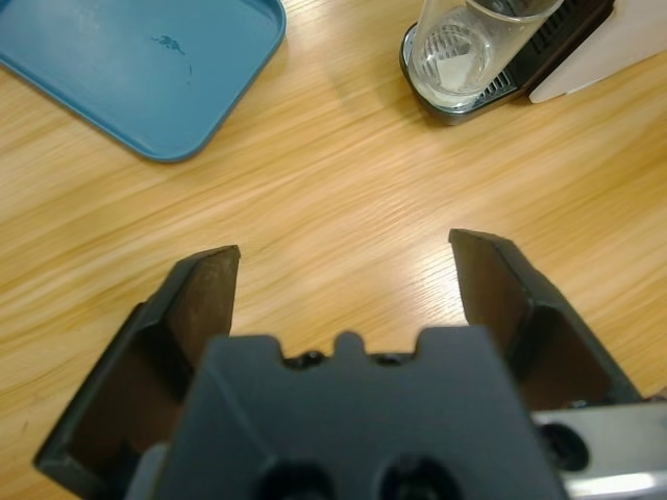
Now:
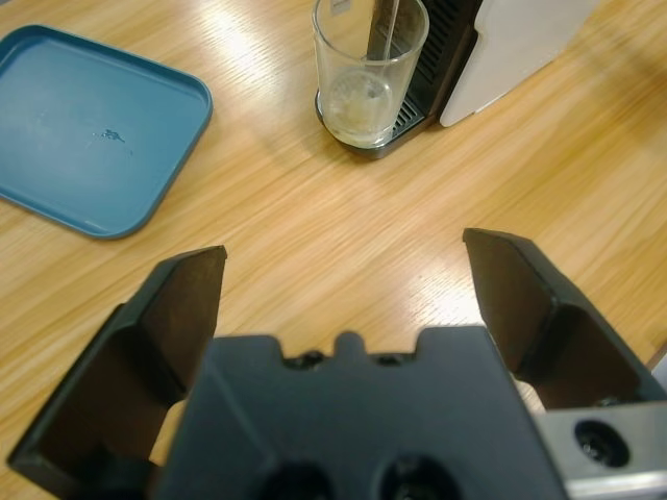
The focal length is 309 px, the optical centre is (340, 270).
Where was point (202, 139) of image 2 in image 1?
[268, 66]
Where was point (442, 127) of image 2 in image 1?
[529, 103]
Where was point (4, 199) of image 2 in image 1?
[49, 97]
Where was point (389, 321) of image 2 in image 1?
[430, 299]
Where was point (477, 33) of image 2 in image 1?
[612, 9]
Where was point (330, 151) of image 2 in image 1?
[404, 106]
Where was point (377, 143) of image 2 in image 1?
[459, 107]
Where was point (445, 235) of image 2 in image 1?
[505, 224]
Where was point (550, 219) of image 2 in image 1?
[615, 226]
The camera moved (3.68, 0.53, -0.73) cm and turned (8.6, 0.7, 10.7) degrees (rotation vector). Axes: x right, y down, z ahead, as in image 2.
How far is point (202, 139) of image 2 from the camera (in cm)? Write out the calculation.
Same point in image 1: (268, 66)
Lens distortion: small
Corrected for the turn = (268, 66) rotated by (-8.6, -0.7, -10.7) degrees = (240, 142)
Shift in x = 240 - 202 = 38 px
Pixels from centre = 240 - 340 = -100 px
Depth = (focal length × move right - pixels from centre × move ahead) / shift = (309 × 3.68 - (-100) × (-0.73)) / 38 = (1137.12 - 73) / 38 = 1064.12 / 38 = 28.0 cm
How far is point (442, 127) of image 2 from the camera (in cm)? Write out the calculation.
Same point in image 1: (529, 103)
Lens distortion: small
Corrected for the turn = (529, 103) rotated by (-8.6, -0.7, -10.7) degrees = (483, 131)
Shift in x = 483 - 442 = 41 px
Pixels from centre = 483 - 340 = 143 px
Depth = (focal length × move right - pixels from centre × move ahead) / shift = (309 × 3.68 - 143 × (-0.73)) / 41 = (1137.12 - (-104.39)) / 41 = 1241.51 / 41 = 30.3 cm
